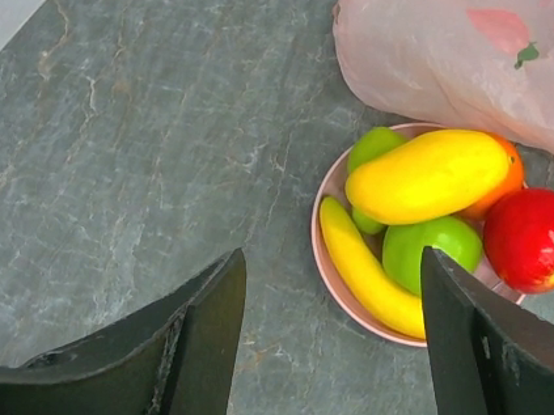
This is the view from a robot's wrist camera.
fingertips → the pale-pink plastic bag located at (511, 8) = 33 centimetres.
side shift to align with the yellow mango located at (444, 169) = Right 8 centimetres.
forward gap from the gripper tips along the gripper's pointing direction to the yellow mango located at (444, 169) = 16 centimetres.
